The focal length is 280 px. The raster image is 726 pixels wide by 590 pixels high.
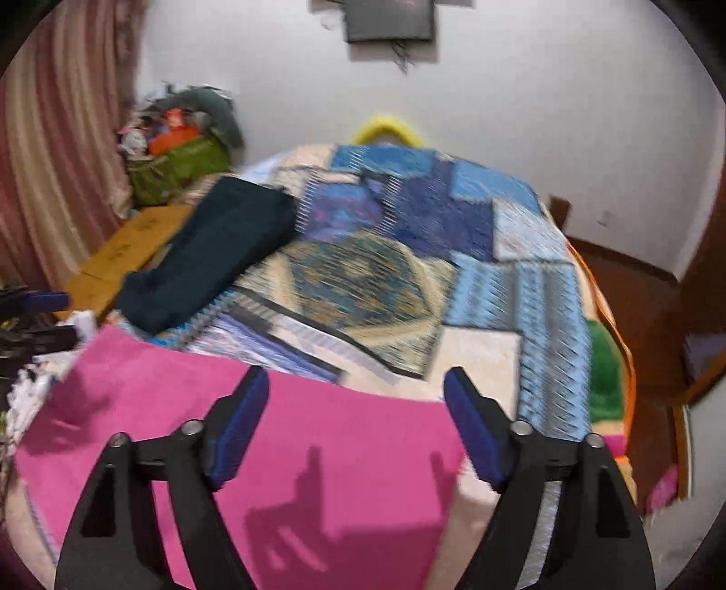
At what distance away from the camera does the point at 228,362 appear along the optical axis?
0.716 ft

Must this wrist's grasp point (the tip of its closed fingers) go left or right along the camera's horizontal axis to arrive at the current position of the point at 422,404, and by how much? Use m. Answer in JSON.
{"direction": "right", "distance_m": 0.056}

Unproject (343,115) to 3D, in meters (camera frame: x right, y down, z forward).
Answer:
(-0.055, -0.918, 1.172)

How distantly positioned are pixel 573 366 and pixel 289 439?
11.12 inches

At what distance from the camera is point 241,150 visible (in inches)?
56.85

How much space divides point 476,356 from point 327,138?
138.8cm

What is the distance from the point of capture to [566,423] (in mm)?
180

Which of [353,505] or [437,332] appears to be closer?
[353,505]

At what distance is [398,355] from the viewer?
286mm

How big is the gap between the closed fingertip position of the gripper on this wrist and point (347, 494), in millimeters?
93

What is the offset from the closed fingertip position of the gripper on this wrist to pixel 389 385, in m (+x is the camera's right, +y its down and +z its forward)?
(0.032, 0.044, 0.131)

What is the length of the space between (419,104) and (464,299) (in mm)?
1153

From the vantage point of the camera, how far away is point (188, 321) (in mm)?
284

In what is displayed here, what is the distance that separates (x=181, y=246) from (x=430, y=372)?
42.9 cm

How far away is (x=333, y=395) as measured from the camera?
217mm

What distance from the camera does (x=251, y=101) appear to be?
1198 mm

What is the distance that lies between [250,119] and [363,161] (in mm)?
1163

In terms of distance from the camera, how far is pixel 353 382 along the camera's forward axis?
25.5cm

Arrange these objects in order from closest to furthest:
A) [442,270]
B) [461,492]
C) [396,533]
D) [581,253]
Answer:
[396,533] < [461,492] < [442,270] < [581,253]

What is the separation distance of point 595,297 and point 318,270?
0.368 m

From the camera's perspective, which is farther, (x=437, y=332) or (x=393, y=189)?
(x=393, y=189)

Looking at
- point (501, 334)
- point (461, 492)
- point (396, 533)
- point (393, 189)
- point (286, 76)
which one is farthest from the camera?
point (286, 76)

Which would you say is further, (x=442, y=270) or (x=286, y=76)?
(x=286, y=76)

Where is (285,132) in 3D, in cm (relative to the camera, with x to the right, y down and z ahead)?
(-37.9, -92.4, 130.7)

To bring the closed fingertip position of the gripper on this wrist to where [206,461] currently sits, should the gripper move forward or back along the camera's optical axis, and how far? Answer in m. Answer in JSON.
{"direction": "back", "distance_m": 0.070}

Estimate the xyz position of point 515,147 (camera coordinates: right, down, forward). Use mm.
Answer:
(760, -727, 1021)

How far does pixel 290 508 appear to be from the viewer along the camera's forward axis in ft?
0.461
